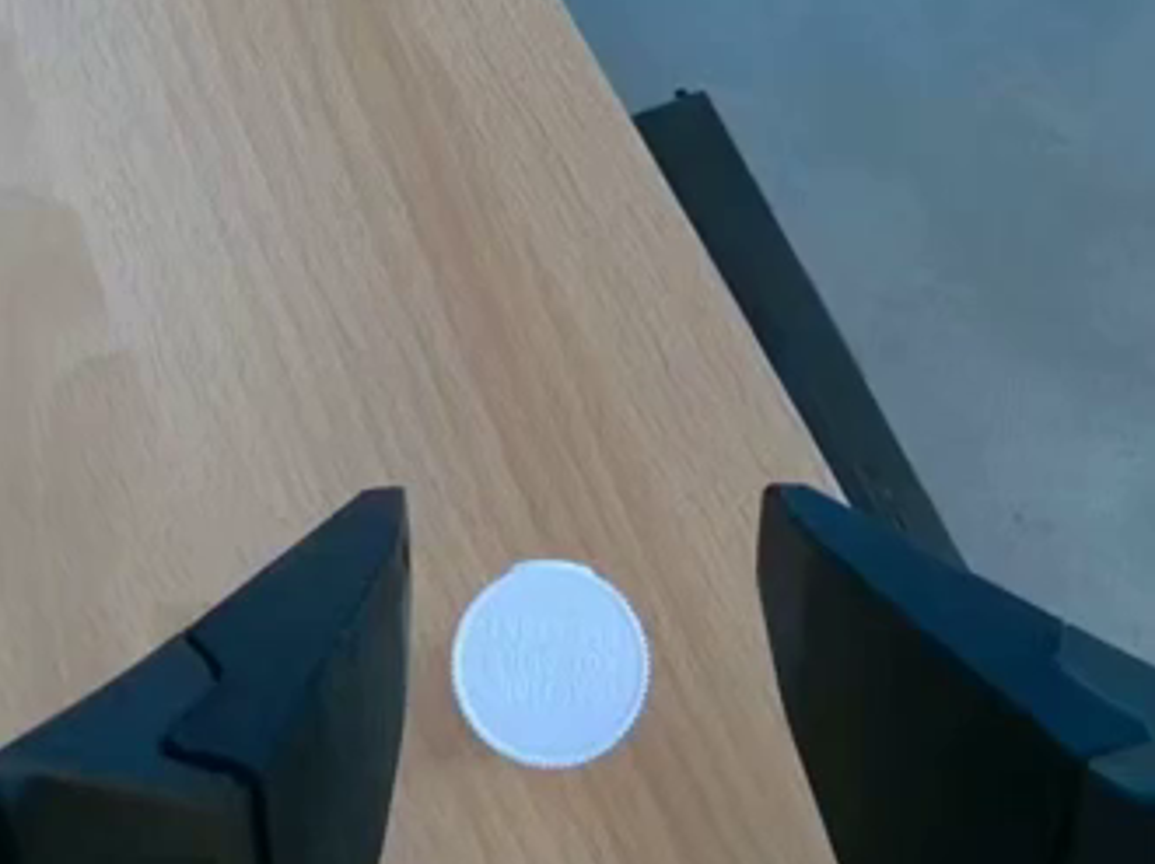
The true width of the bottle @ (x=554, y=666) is 3 cm.
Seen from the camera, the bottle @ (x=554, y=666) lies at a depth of 15 cm.
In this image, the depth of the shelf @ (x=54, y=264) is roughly 23 cm.
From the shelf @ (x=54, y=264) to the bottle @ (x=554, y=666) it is 14 cm.
